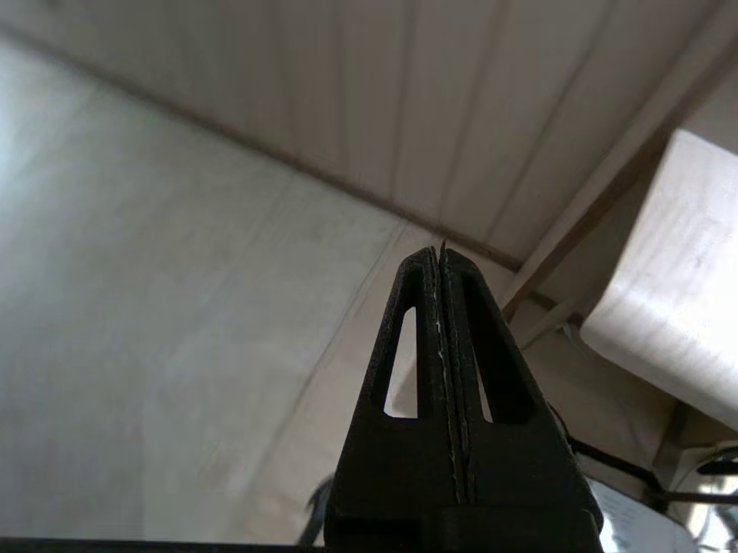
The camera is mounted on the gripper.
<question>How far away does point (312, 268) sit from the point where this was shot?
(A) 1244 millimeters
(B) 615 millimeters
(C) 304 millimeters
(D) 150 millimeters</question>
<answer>A</answer>
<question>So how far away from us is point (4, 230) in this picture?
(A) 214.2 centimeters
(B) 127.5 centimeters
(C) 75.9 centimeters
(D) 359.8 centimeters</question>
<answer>B</answer>
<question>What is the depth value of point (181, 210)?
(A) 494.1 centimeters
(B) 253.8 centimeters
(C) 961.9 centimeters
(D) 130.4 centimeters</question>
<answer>D</answer>
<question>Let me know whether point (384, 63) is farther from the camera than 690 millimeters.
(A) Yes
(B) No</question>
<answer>A</answer>
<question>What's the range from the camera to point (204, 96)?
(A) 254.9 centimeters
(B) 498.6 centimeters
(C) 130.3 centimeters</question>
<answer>C</answer>
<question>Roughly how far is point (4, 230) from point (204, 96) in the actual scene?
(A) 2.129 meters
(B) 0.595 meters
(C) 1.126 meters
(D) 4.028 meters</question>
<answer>B</answer>
